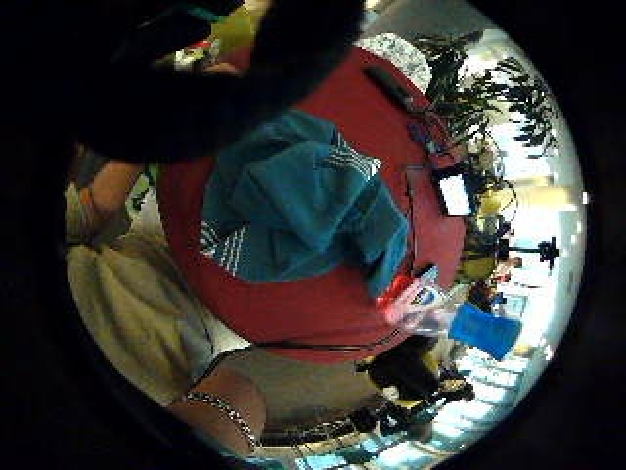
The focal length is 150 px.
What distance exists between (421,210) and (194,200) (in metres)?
0.429

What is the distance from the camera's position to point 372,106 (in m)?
0.247

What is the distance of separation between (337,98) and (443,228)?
0.419 metres

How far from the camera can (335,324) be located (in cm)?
22.8

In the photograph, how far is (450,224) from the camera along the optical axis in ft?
1.175

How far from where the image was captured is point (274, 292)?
195 mm

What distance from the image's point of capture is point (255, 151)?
16.3 centimetres

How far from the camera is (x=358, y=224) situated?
17.7cm

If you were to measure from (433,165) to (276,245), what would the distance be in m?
0.451

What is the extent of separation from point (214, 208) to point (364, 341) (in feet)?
1.168

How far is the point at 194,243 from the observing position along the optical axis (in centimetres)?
15.2

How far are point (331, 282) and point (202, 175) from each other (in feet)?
0.792

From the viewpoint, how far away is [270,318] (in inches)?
7.58

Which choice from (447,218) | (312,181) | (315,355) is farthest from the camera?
(447,218)

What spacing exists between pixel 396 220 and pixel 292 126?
0.620 feet

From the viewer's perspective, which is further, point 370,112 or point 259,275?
point 370,112

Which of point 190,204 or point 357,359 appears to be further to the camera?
point 357,359

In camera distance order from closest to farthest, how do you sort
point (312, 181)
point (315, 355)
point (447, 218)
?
point (312, 181) → point (315, 355) → point (447, 218)

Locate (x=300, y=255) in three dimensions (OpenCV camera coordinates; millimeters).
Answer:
(-20, 33, 165)

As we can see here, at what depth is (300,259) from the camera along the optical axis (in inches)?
6.52

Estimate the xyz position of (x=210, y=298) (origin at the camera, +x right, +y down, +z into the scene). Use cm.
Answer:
(-15.1, 10.2, 16.4)

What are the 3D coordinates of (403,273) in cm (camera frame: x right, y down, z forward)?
(18.8, 10.2, 28.6)

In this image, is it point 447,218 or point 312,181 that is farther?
point 447,218
